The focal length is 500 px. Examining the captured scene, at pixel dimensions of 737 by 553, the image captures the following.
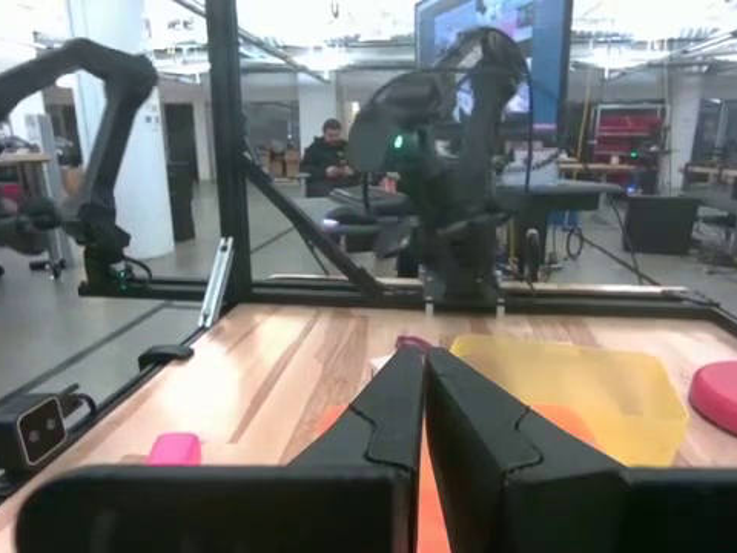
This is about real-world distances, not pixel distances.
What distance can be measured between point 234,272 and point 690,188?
4.526 m

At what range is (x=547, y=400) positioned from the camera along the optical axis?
1.615 ft

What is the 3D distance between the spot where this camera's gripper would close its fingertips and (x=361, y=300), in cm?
69.9

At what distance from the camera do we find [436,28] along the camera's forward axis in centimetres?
148.3

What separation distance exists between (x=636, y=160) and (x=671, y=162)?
0.308 m

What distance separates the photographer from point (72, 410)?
44.7cm

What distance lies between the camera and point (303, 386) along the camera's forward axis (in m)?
0.541

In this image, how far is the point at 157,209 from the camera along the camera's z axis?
4291 millimetres

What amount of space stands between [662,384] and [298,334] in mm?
439

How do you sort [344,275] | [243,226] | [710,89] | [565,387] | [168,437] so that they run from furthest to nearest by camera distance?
[710,89]
[344,275]
[243,226]
[565,387]
[168,437]

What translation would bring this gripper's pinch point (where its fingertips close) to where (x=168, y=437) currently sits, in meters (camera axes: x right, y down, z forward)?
(-0.168, 0.106, 0.277)

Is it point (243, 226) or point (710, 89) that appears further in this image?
point (710, 89)

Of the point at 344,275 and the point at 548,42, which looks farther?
the point at 548,42

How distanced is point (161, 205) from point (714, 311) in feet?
14.168

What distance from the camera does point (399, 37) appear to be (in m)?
4.102

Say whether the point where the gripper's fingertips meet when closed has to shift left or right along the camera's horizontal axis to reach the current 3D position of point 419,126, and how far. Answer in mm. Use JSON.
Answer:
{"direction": "right", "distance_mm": 46}

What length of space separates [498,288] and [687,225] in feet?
13.888

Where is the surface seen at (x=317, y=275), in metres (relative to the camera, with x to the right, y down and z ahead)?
(-0.094, -0.001, 0.918)

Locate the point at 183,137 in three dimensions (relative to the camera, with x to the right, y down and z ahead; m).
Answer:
(-1.669, -1.252, 4.500)

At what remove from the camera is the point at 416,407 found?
0.075 meters

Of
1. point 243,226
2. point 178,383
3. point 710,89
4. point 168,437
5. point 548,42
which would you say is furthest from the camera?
point 710,89

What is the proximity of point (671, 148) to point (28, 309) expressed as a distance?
506.5 centimetres

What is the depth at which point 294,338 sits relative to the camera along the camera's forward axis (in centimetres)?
67.5

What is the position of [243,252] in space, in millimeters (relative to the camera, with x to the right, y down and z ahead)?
(-202, -38, 807)

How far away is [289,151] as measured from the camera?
13.906 ft

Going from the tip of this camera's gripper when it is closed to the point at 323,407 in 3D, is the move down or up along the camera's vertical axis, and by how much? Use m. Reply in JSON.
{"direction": "down", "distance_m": 0.112}
